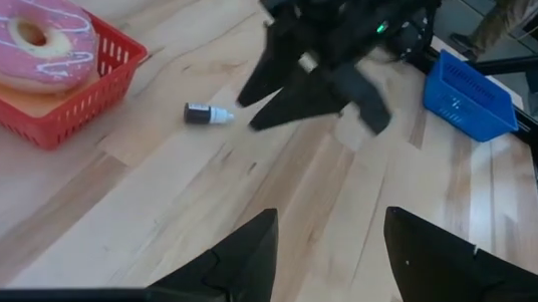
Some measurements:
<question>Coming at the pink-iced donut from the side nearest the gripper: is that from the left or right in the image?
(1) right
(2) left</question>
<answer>(1)</answer>
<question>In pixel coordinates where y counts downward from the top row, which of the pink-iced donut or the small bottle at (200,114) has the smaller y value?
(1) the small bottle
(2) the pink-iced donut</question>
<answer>(2)</answer>
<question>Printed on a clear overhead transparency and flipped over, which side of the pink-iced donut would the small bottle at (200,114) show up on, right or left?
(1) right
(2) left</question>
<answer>(2)</answer>
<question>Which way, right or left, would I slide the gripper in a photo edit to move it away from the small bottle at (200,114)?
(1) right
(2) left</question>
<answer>(1)</answer>
